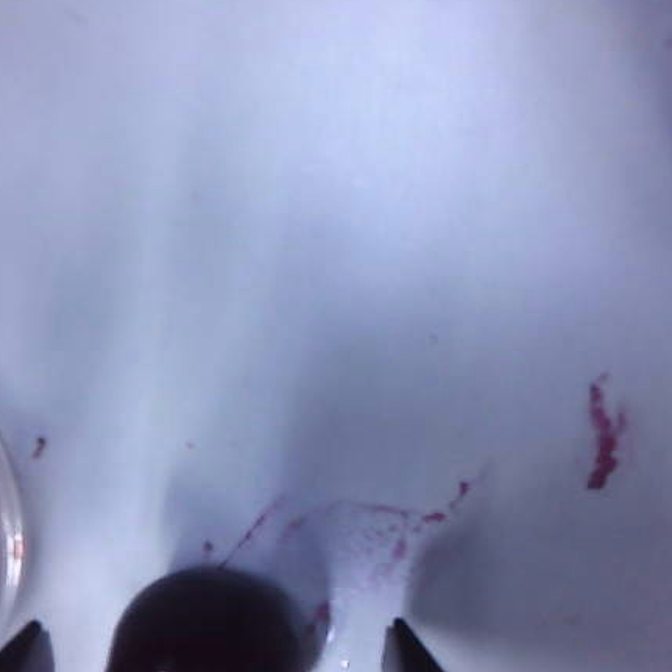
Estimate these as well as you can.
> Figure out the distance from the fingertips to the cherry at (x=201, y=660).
0.9 cm.
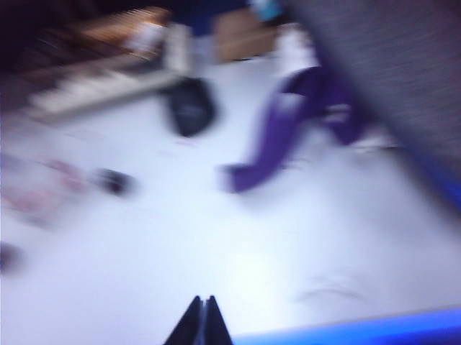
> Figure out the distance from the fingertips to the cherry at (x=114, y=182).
27.1 cm.
